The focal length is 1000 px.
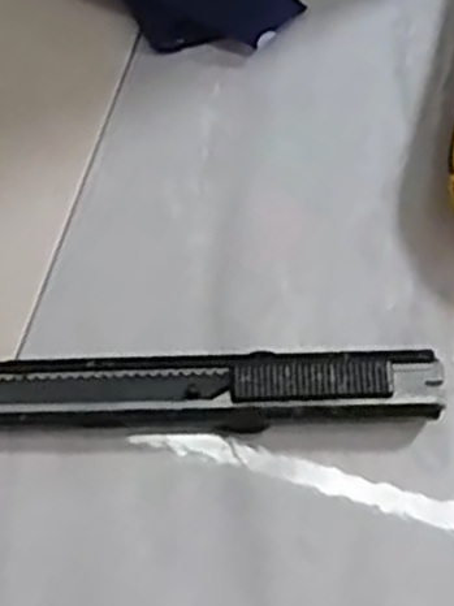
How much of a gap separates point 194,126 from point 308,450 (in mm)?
87

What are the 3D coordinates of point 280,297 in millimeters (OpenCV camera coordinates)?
(13, -2, 241)

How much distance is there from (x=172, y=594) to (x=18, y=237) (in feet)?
0.30

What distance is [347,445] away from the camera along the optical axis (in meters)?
0.23

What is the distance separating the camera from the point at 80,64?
262 millimetres

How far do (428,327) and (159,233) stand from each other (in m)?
0.07

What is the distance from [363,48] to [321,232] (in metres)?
0.05

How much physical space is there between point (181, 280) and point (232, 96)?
52 millimetres

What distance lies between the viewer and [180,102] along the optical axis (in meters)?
0.26

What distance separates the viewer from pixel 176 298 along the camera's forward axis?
24.1 cm

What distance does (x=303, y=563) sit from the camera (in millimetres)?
224

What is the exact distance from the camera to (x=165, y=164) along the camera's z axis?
0.25m

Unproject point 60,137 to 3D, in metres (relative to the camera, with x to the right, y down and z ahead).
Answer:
(-0.043, -0.043, 0.255)

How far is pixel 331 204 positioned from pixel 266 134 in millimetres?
25

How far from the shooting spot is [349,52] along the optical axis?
0.26m

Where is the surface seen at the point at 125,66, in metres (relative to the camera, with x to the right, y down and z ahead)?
(-0.027, -0.063, 0.262)

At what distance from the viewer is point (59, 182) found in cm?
25.1

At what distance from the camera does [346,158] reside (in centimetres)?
25.1

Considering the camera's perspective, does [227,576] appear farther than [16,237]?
No
